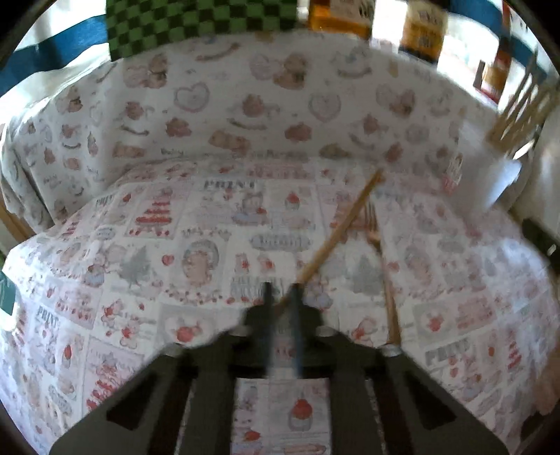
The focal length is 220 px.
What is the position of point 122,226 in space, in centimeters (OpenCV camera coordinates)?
(-14.7, -0.7, 16.3)

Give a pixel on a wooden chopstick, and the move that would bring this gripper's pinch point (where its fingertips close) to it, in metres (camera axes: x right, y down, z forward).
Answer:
[337, 229], offset (0.049, -0.039, 0.042)

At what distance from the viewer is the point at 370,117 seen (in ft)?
0.654

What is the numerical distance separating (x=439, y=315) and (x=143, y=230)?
0.255 metres

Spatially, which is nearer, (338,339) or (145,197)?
(338,339)

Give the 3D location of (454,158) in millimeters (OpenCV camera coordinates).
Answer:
(212, -91, 183)

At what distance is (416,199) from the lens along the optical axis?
20.8cm

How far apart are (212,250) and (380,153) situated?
22.7 centimetres

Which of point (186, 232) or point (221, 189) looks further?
point (221, 189)

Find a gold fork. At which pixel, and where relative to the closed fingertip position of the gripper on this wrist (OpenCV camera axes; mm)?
[383, 266], offset (81, -10, 21)

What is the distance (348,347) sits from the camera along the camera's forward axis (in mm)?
66

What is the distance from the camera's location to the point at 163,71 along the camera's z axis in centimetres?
13.8

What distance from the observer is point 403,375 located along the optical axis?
0.047m

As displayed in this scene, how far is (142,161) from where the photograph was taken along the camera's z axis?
0.716 feet

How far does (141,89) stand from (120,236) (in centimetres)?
14.8

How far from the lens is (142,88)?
0.146 meters

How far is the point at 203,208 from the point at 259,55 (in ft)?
0.492

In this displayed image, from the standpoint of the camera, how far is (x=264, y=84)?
166 millimetres

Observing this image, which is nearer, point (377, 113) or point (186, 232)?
point (186, 232)
